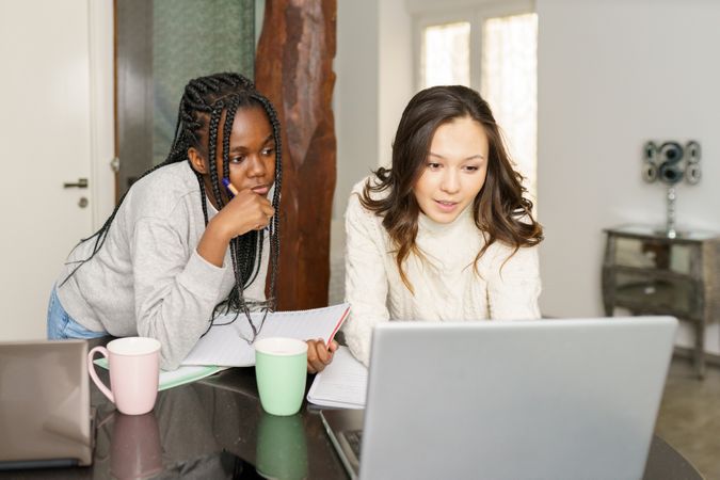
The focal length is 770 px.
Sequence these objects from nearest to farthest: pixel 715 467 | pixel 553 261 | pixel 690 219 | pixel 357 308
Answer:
pixel 357 308, pixel 715 467, pixel 690 219, pixel 553 261

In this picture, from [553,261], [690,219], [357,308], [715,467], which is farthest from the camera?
[553,261]

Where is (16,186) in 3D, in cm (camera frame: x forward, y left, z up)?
(308, 138, 22)

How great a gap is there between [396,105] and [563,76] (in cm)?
134

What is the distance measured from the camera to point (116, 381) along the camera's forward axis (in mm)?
987

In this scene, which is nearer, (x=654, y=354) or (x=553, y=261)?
(x=654, y=354)

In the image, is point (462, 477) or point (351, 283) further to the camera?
point (351, 283)

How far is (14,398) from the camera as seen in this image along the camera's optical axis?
85 centimetres

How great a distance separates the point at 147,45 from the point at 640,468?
123 inches

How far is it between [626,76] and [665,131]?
38 centimetres

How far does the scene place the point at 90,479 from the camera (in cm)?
81

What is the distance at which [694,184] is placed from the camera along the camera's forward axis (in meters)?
3.93

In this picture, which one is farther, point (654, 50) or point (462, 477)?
point (654, 50)

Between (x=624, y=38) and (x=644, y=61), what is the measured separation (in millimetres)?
180

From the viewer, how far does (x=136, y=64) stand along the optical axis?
3.38 m

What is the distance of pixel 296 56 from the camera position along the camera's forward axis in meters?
2.70

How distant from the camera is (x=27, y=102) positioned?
308 centimetres

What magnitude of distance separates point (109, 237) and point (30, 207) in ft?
6.31

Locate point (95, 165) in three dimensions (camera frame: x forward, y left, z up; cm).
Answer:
(328, 113, 32)

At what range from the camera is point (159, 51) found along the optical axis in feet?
11.6

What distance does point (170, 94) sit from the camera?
3.58 m

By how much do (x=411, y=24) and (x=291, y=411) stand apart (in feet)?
15.9

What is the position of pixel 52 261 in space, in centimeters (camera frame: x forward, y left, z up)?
(319, 128, -9)
